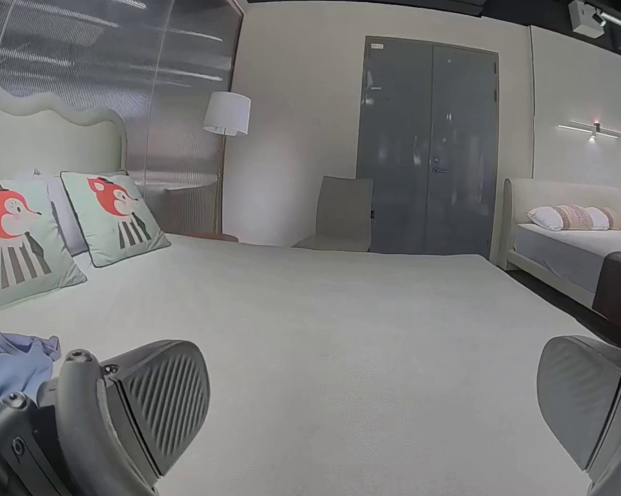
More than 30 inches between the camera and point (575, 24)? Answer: yes
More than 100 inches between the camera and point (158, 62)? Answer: no
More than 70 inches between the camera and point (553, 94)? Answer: yes
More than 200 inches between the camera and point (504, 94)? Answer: no
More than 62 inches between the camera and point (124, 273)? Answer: no
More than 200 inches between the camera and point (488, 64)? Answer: no
